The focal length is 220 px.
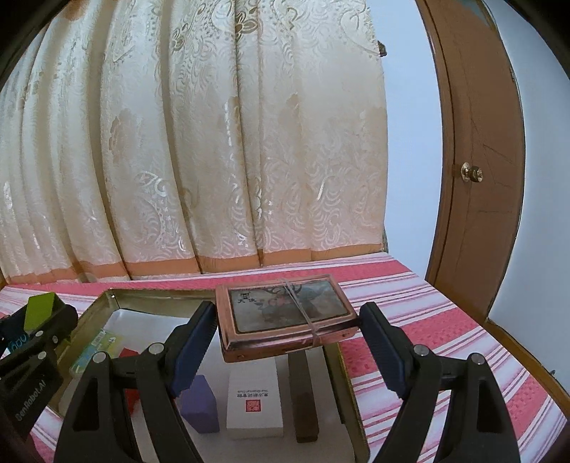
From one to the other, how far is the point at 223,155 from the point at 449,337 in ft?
1.325

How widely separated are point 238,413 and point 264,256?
0.286 metres

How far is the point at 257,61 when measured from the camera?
0.260 meters

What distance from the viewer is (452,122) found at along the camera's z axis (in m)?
0.424

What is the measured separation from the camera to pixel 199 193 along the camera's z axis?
1.088 ft

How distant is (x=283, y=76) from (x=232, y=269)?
1.098 feet

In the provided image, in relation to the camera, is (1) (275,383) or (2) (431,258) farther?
(2) (431,258)

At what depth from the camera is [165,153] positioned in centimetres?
27.7

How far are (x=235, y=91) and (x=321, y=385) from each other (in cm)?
38.2

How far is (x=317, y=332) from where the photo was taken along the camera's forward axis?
0.100m

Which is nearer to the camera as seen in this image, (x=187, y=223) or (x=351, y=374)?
(x=351, y=374)

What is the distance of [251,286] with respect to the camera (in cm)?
11.7

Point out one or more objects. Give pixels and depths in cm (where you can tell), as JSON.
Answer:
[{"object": "dark brown bar", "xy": [303, 395], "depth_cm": 15.9}, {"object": "flat copper-coloured picture case", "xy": [286, 315], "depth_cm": 10.5}, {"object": "purple block", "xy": [200, 402], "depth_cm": 11.5}, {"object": "wooden door", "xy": [473, 160]}, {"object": "white box", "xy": [255, 398], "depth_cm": 13.4}]

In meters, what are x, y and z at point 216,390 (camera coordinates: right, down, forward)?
(-0.066, 0.134, 0.161)

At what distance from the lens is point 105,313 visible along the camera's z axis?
21.2cm

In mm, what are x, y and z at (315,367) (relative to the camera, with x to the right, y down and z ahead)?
(28, 120, 189)

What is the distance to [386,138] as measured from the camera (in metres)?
0.330

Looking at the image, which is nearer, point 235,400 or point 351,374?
point 235,400
